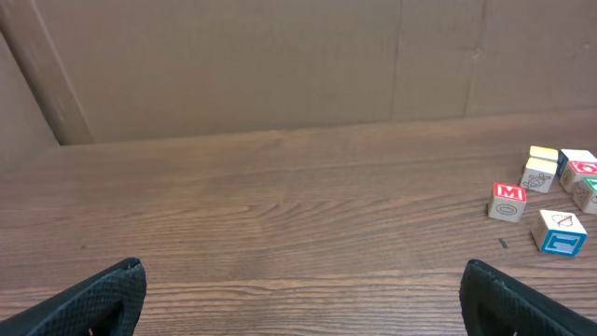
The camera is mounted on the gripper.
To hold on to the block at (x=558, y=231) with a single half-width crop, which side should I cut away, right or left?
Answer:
Left.
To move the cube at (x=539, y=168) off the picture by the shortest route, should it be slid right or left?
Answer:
Right.
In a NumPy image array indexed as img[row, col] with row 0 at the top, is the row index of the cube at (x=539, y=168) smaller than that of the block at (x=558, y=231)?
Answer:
Yes.
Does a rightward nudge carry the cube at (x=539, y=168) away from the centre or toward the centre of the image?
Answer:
Away from the centre.
